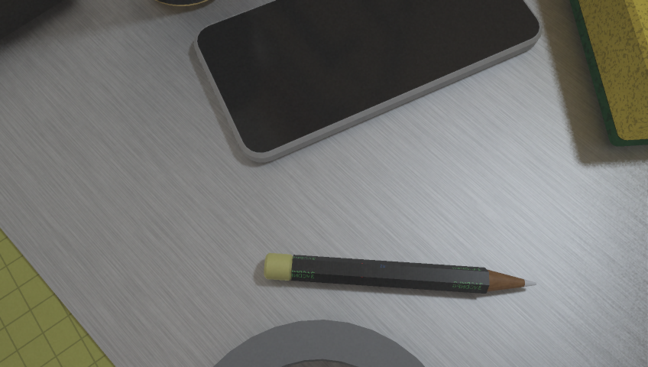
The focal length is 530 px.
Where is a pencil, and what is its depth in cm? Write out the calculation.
Pixel: (388, 274)
Edge pixels: (264, 265), (535, 283)
Size in the image = sqrt((535 - 264)**2 + (283 - 265)**2) = 272 px
Real size ~ 11.0 cm
Depth = focal length * real size / size in the image = 530 * 11.0 / 272 = 21.4 cm
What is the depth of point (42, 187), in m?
0.232
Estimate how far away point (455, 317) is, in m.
0.215
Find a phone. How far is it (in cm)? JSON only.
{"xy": [348, 61], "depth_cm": 24.6}
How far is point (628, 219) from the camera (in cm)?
23.0
